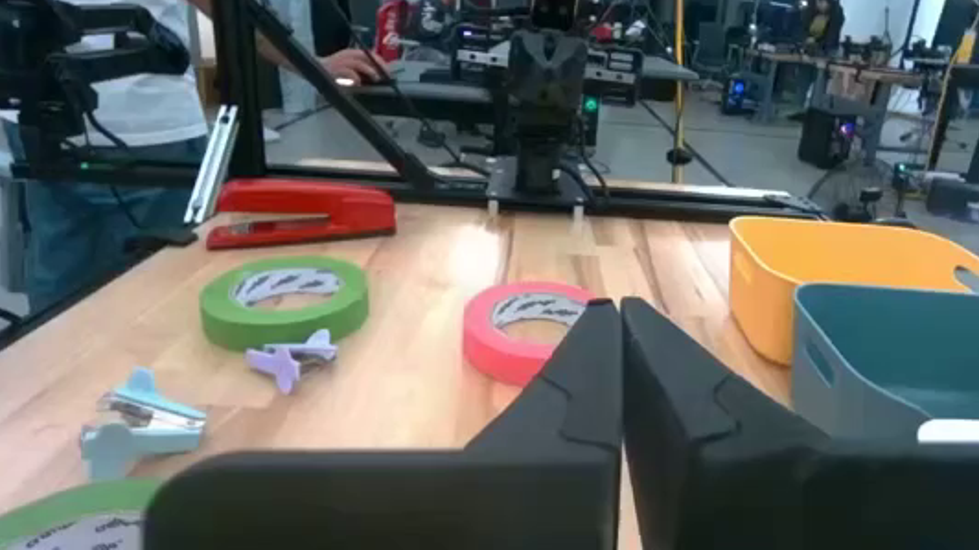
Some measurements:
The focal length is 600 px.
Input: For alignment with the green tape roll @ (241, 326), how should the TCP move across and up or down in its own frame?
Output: left by 23.4 centimeters, down by 15.7 centimeters
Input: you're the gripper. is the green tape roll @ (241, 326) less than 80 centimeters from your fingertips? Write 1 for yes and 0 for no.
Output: 1
